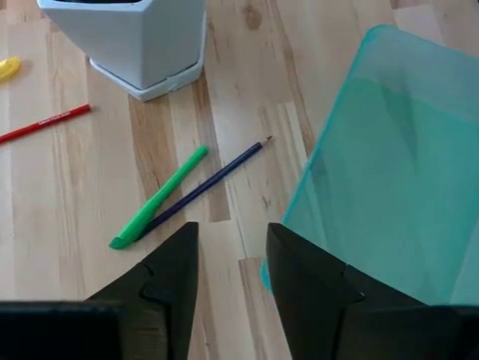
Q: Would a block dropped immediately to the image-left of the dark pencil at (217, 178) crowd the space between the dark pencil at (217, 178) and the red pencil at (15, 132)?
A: yes
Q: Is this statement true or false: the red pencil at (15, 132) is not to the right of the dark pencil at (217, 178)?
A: true
